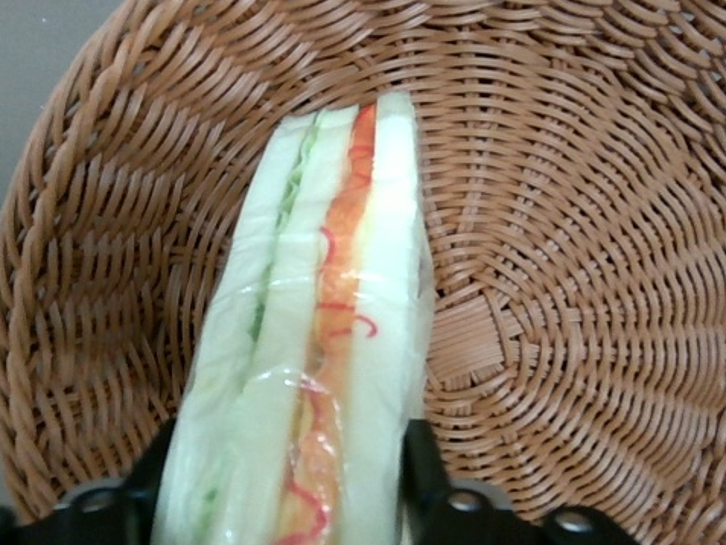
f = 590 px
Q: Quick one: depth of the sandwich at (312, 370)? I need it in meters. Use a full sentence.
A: The camera sees the sandwich at (312, 370) at a depth of 0.132 meters.
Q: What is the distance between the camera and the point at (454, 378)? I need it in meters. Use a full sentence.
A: Seen from the camera, the point at (454, 378) lies at a depth of 0.220 meters.
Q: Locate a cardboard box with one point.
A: I can't tell, because I don't see any cardboard box.
